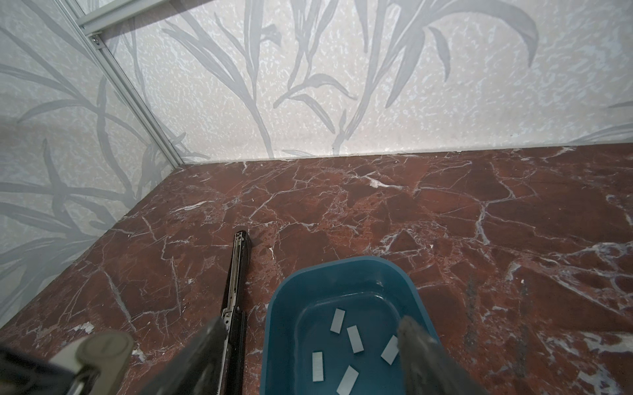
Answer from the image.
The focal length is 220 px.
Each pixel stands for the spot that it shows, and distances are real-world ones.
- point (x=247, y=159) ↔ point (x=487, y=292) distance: 65.7 cm
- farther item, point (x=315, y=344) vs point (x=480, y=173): point (x=480, y=173)
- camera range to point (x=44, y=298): 46.7 cm
